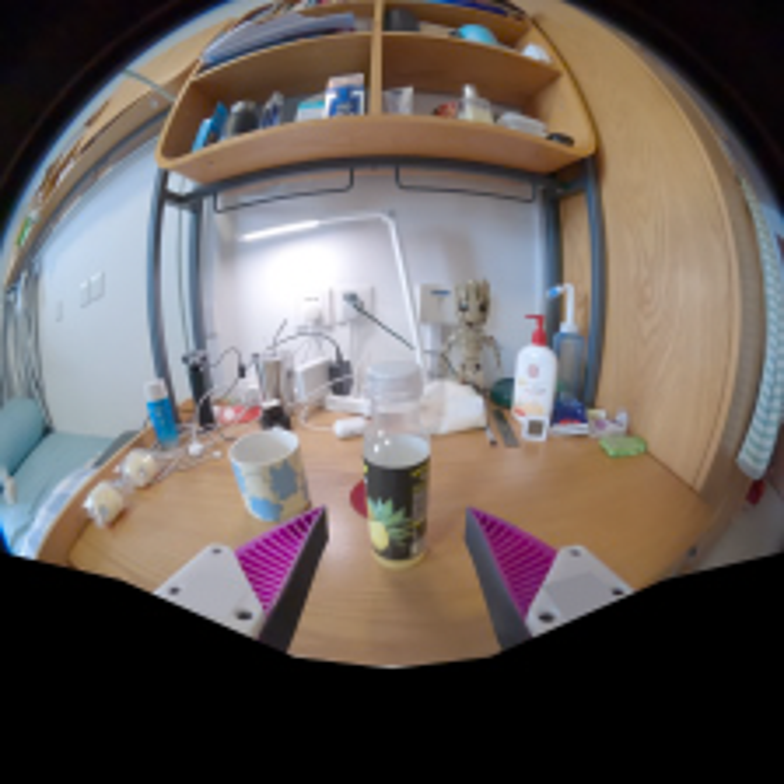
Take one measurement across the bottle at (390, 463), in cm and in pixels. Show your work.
Physical size ≈ 4.4 cm
Edge pixels: (365, 463), (428, 463)
Size in pixels = 428 − 365 = 63 px
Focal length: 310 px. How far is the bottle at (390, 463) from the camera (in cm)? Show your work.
Distance = focal length × physical size ÷ size in pixels = 310 × 4.4 ÷ 63 = 21.7 cm
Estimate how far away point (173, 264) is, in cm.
58.9
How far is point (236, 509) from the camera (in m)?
0.322
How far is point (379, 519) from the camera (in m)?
0.226
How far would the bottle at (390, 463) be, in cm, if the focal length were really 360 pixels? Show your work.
Distance = focal length × physical size ÷ size in pixels = 360 × 4.4 ÷ 63 = 25.1 cm
